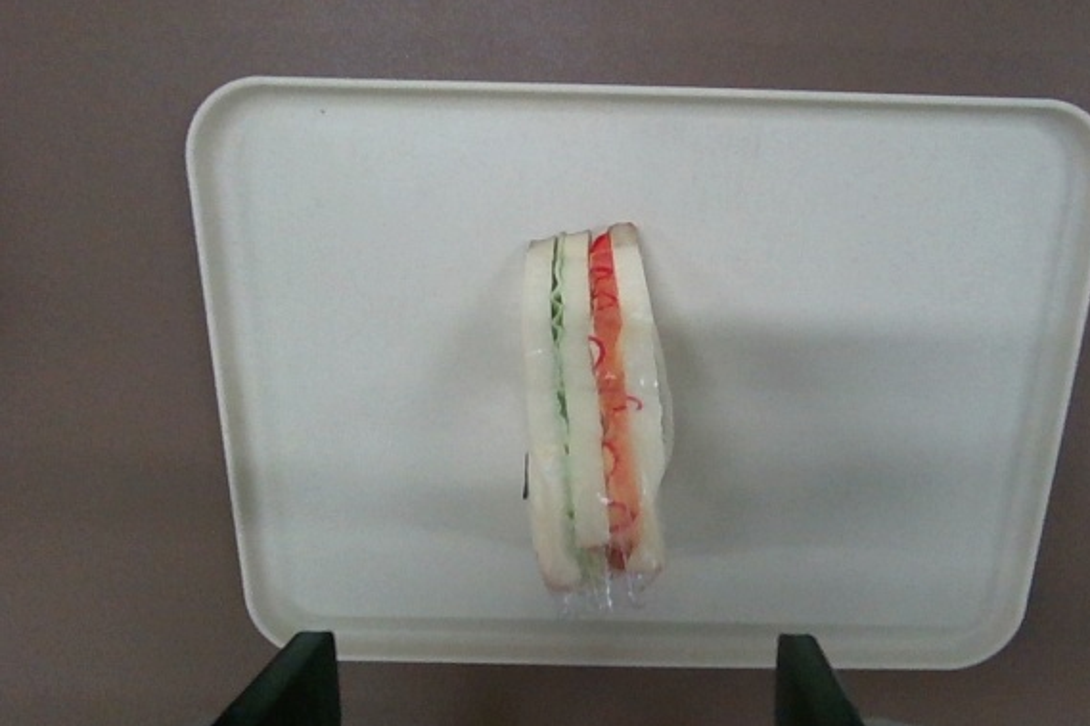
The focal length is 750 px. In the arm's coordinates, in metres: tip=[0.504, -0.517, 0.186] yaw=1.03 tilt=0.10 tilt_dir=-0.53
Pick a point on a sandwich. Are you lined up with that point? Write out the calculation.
Sandwich: at (596, 416)
Where the gripper would land: (580, 486)
Gap right in the picture ≈ 0.006 m
Gap up in the picture ≈ 0.020 m
Picture right, in the arm's axes = (cos(yaw), sin(yaw)) = (cos(1.03), sin(1.03)) = (0.515, 0.857)
Picture up, in the arm's axes = (-sin(yaw), cos(yaw)) = (-0.857, 0.515)
Move = gap right × picture right + gap up × picture up = 0.006 × (0.515, 0.857) + 0.020 × (-0.857, 0.515) = (-0.014, 0.015) m
New position = tip + move = (0.504, -0.517) + (-0.014, 0.015) = (0.490, -0.502) m
Length of the move = √((-0.014)² + 0.015²) = 0.021 m
Lined up (within 0.02 m)? 0.021 ≥ 0.02, so no
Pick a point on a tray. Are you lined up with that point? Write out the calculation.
Tray: at (864, 184)
Where the gripper would land: (580, 486)
Gap right in the picture ≈ 0.117 m
Gap up in the picture ≈ 0.100 m
Picture right, in the arm's axes = (cos(yaw), sin(yaw)) = (cos(1.03), sin(1.03)) = (0.515, 0.857)
Picture up, in the arm's axes = (-sin(yaw), cos(yaw)) = (-0.857, 0.515)
Move = gap right × picture right + gap up × picture up = 0.117 × (0.515, 0.857) + 0.100 × (-0.857, 0.515) = (-0.025, 0.152) m
New position = tip + move = (0.504, -0.517) + (-0.025, 0.152) = (0.479, -0.365) m
Length of the move = √((-0.025)² + 0.152²) = 0.154 m
Lined up (within 0.02 m)? 0.154 ≥ 0.02, so no
